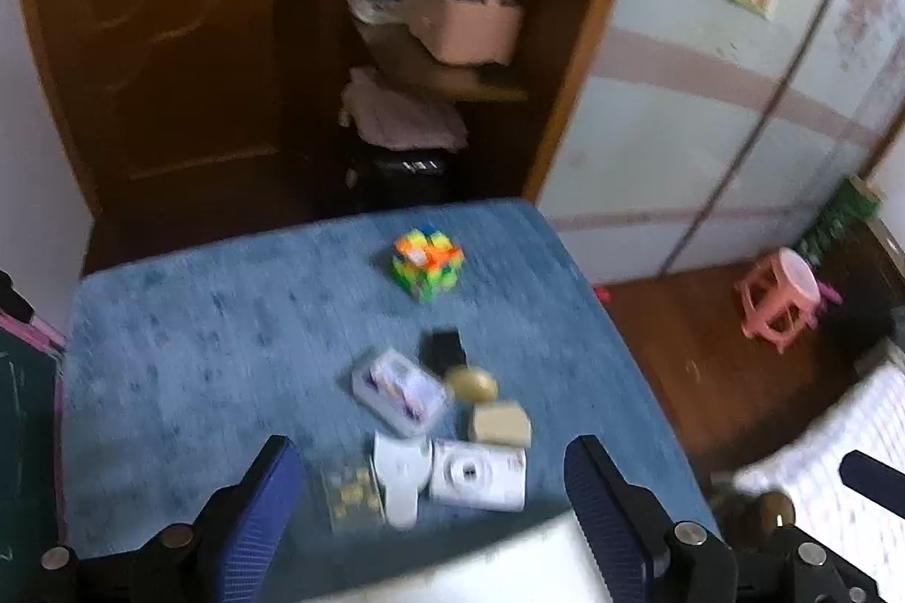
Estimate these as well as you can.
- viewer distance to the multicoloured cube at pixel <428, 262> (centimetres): 48.7
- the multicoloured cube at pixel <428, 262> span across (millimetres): 83
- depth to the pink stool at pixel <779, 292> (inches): 52.7
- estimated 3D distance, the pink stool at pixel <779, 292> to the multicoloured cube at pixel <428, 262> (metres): 1.570
